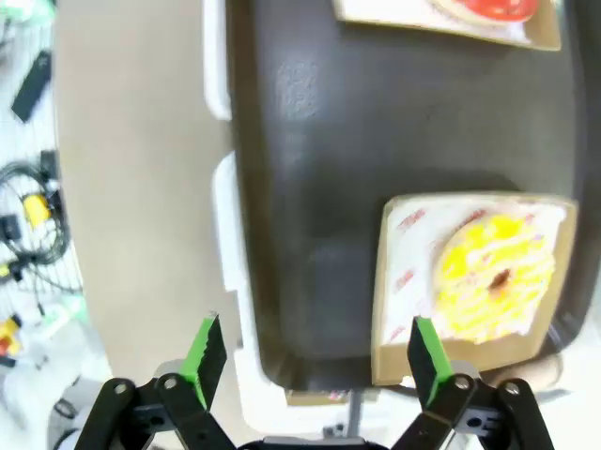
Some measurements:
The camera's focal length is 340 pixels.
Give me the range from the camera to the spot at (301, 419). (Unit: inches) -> 20.0 inches
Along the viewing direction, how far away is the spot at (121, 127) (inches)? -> 15.1 inches
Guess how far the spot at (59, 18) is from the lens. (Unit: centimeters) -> 32.4 centimeters
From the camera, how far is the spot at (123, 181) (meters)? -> 0.404 meters
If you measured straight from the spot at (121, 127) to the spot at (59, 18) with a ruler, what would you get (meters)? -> 0.214 meters
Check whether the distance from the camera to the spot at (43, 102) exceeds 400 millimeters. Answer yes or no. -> Yes
